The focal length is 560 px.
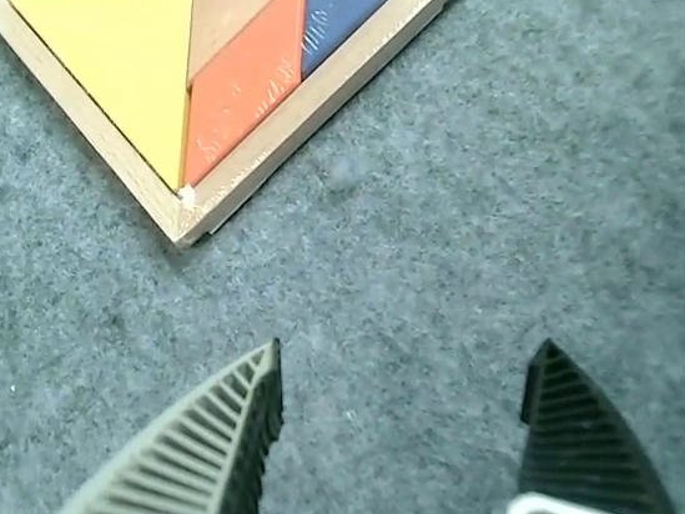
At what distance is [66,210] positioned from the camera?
0.189m

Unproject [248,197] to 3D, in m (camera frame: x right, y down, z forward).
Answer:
(-0.030, -0.019, 0.178)

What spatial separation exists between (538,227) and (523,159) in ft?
0.068

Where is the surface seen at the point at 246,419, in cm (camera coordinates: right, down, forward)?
(-1.6, 2.8, 9.5)

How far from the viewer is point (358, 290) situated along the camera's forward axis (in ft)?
0.554

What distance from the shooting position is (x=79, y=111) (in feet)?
0.604

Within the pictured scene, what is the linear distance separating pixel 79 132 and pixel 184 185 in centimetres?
4.9

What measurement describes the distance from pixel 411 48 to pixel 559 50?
0.142 feet

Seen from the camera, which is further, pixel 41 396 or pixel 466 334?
pixel 41 396

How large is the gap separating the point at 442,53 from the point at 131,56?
9.8cm

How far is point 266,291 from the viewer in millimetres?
174

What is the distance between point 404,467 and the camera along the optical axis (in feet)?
0.530

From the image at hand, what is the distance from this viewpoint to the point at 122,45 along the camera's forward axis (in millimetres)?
183

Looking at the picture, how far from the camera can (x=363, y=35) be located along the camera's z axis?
170 mm

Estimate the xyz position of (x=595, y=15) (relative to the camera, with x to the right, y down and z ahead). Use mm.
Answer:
(74, -70, 167)

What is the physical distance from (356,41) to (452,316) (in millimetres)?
86

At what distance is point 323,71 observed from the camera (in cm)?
17.0

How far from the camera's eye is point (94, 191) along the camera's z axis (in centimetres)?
18.8

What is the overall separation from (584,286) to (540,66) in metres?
0.065
